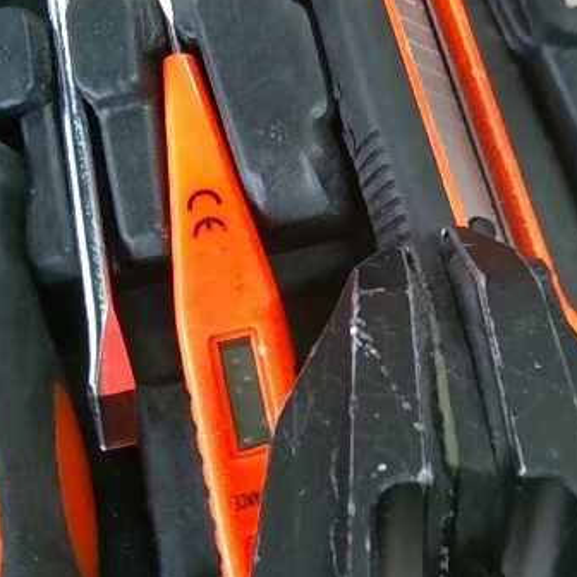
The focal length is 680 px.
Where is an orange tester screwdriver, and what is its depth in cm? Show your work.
Pixel: (222, 315)
Edges: (176, 307), (277, 287)
Apparent size = sqrt((277 - 176)^2 + (307 - 287)^2) = 103 px
Actual size ≈ 1.6 cm
Distance = focal length * actual size / apparent size = 680 * 1.6 / 103 = 10.6 cm
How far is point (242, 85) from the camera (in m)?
0.112
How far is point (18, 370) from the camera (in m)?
0.102
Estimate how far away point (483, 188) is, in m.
0.110
